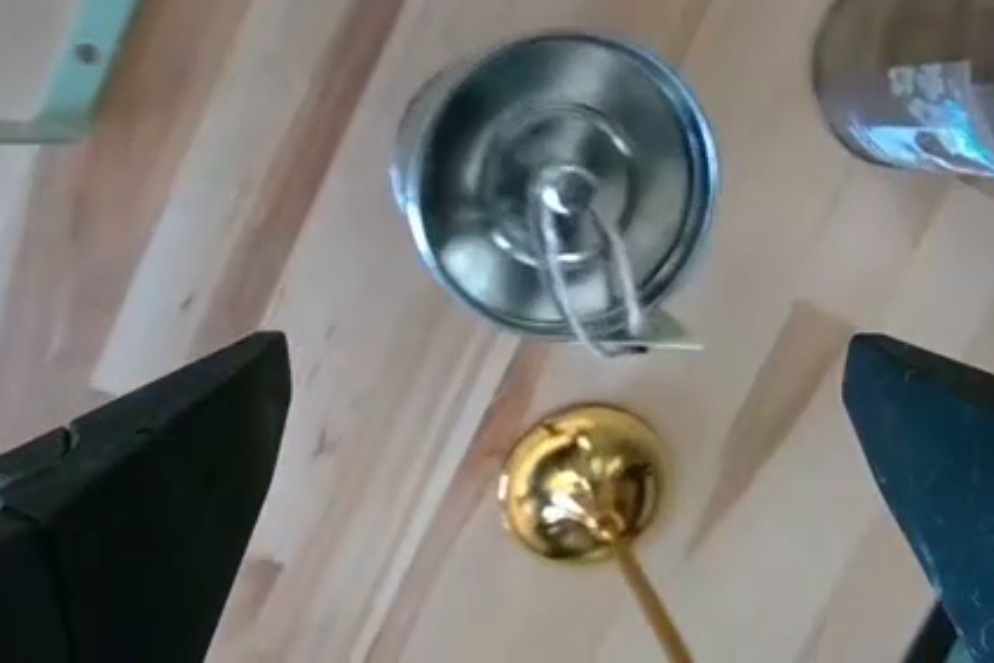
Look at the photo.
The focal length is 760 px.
> How far would my fingertips travel in a straight line to get to the silver holder at (556, 212) in m? Answer in JSON.
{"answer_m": 0.080}
